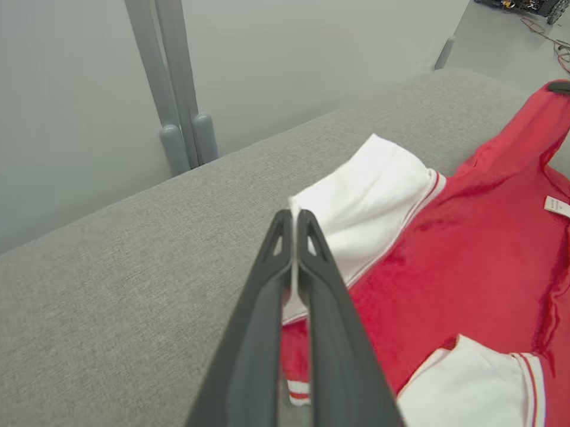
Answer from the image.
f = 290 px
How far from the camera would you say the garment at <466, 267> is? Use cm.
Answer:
about 27.0 centimetres
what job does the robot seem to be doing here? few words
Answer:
handling or folding a garment
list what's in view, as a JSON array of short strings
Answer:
["red and white garment", "grey table surface", "dark gripper fingers", "light grey panel", "grey metal posts", "cables"]
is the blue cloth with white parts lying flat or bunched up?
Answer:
The cloth with white parts is red, not blue, and it's mostly spread out with some folds.
